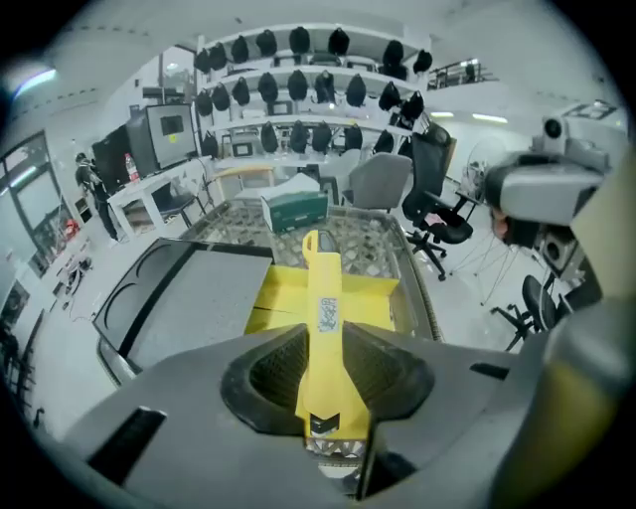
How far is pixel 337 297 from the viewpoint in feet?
0.350

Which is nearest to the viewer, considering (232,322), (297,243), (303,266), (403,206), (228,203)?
(232,322)

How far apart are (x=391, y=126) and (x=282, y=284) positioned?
1.500 m

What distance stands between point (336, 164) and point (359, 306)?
4.177 ft

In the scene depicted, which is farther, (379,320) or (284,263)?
(284,263)

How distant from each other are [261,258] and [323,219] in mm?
258

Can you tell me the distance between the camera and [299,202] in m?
0.349

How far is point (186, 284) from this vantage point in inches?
6.62

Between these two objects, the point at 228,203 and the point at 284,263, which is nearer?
the point at 284,263

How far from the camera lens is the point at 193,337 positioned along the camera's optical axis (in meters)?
0.125

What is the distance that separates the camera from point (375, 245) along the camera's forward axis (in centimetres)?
37.8

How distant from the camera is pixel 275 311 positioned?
0.218m

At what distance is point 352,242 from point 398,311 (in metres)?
0.213

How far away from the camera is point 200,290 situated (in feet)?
0.547

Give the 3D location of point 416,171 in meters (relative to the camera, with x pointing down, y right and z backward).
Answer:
(-0.608, 0.717, -0.925)

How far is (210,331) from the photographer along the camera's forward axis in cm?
13.5

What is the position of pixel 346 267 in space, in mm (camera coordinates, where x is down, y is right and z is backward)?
(32, 55, -316)

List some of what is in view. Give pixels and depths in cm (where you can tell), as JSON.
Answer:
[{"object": "mesh-topped table", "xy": [383, 248]}, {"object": "green tissue box", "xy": [296, 210], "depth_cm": 35.9}, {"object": "yellow utility knife", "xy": [322, 287]}, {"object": "yellow box", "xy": [374, 297], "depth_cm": 24.7}, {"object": "dark grey tray", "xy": [190, 299], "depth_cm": 15.5}]
